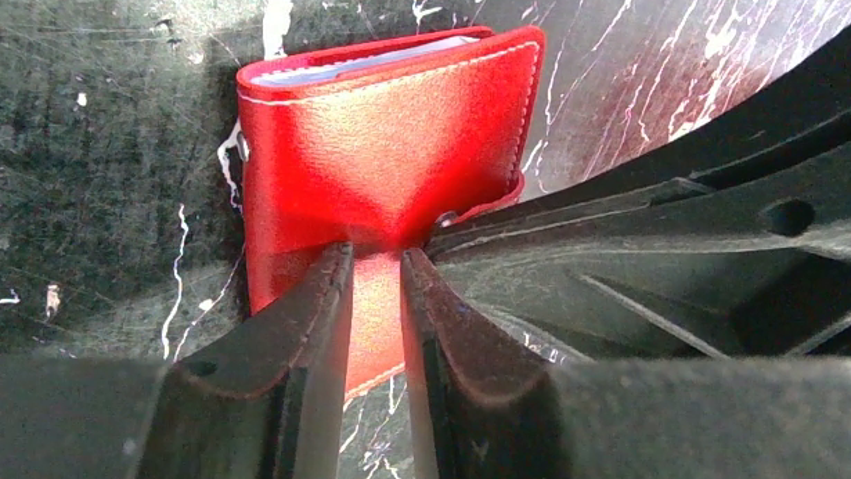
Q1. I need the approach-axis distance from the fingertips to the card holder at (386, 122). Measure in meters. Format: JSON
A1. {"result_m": 0.011}

